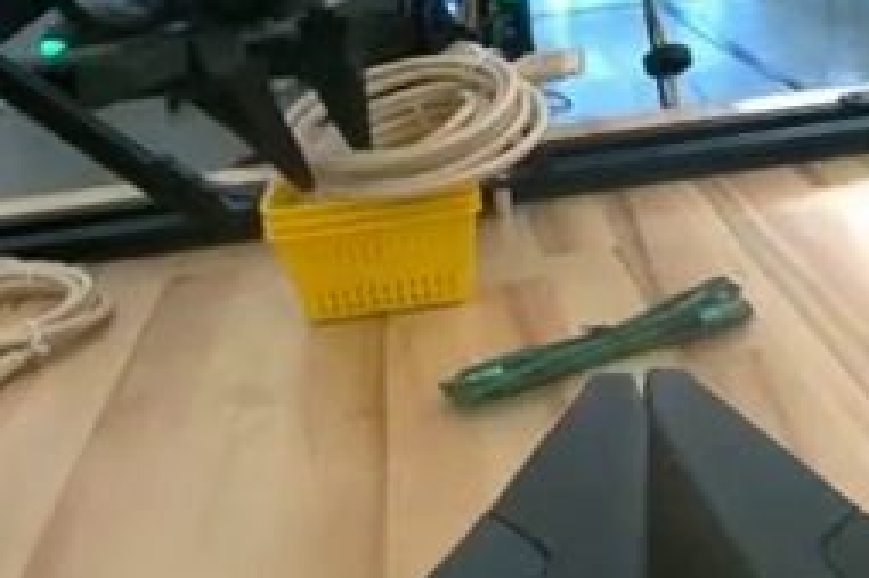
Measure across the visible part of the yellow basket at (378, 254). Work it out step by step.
Actual size: about 10.2 cm
Opposite edges: (277, 250), (472, 257)
Size in the image = sqrt((472 - 277)^2 + (257 - 250)^2) = 195 px
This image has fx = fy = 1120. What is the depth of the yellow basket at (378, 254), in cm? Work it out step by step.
Depth = focal length * actual size / size in the image = 1120 * 10.2 / 195 = 58.6 cm
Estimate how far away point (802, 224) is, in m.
0.672
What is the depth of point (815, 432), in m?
0.457
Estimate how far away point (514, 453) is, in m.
0.467
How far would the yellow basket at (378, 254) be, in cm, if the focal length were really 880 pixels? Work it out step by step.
Depth = focal length * actual size / size in the image = 880 * 10.2 / 195 = 46.0 cm
